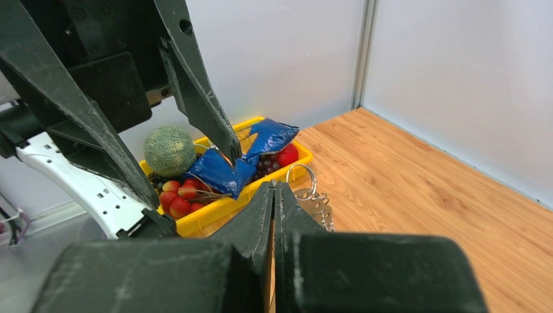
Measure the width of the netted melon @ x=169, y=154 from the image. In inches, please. The width of the netted melon @ x=169, y=154 is 4.1 in.
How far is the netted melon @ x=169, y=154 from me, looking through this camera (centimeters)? Along the camera's viewing axis, the netted melon @ x=169, y=154 is 60.0 cm out.
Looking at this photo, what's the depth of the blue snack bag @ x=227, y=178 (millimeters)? The distance from the camera to the blue snack bag @ x=227, y=178 is 587 mm.
